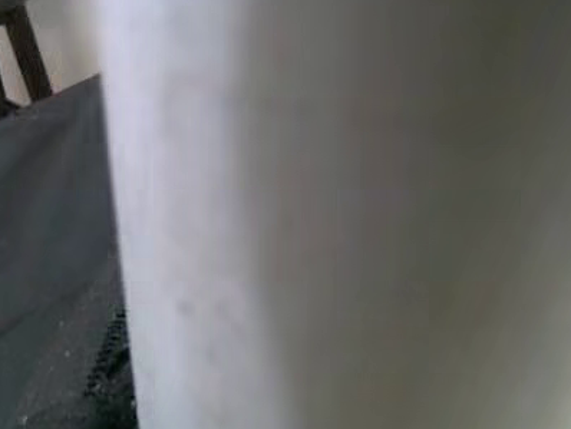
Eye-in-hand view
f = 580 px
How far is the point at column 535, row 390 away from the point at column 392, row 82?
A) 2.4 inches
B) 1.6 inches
B) 1.6 inches

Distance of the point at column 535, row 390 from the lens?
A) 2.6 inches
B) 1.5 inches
A) 2.6 inches

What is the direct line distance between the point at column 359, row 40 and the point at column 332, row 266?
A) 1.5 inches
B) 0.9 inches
B) 0.9 inches

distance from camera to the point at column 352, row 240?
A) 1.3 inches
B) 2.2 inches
B) 2.2 inches

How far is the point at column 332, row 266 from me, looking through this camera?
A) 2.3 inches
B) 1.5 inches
A) 2.3 inches

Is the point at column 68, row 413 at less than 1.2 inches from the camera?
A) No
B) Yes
A) No

